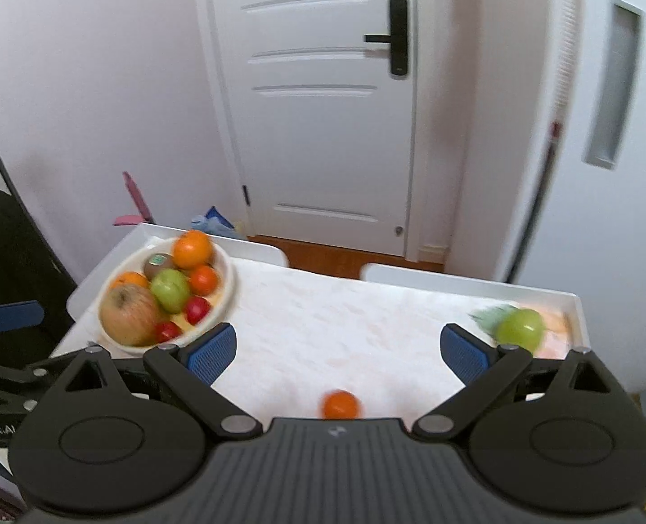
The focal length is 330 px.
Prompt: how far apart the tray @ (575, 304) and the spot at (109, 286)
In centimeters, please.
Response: Just about 59.8 cm.

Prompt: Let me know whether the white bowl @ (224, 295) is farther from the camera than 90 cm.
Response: no

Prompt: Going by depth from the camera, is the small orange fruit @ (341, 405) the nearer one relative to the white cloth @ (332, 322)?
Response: yes

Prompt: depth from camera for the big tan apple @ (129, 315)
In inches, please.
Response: Maybe 12.2 in.

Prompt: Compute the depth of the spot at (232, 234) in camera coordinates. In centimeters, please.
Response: Close to 112.7 cm.

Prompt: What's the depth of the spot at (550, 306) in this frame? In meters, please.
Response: Approximately 0.334 m.

